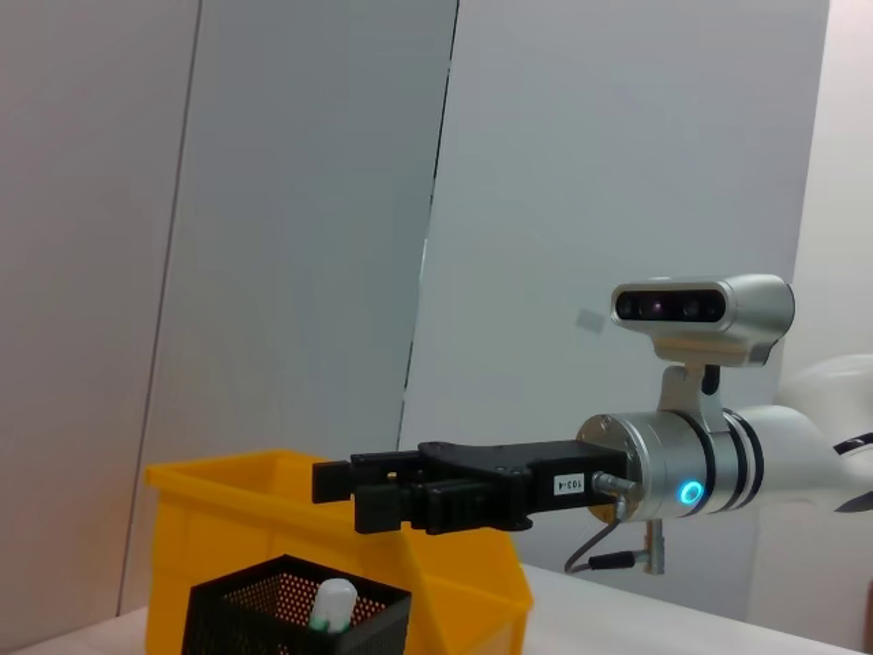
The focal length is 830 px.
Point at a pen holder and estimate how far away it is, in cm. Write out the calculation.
Position in the image: (250, 613)
Edge pixels: (188, 605), (409, 605)
Size in the image = 409 − 188 = 221 px
Real size ≈ 9.5 cm
Depth = focal length × real size ÷ size in the image = 830 × 9.5 ÷ 221 = 35.7 cm
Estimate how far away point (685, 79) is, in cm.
90.6
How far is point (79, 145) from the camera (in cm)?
51.0
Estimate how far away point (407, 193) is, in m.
0.903
